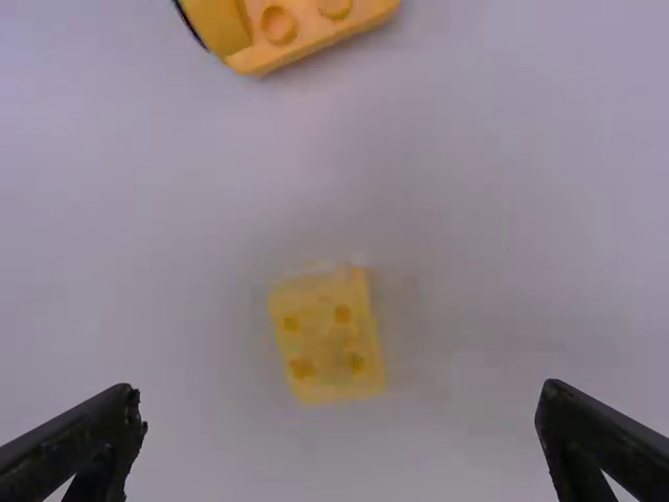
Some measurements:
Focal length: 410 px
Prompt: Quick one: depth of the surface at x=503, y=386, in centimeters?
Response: 15.0 centimeters.

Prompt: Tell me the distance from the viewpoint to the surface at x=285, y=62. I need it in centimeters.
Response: 11.7 centimeters.

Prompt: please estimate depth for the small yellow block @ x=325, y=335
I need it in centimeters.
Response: 13.0 centimeters.

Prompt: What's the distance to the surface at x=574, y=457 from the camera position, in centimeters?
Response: 8.2 centimeters.

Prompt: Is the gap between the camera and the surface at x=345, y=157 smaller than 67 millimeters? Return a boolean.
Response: False

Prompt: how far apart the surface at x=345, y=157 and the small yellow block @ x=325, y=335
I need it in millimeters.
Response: 58 millimeters.

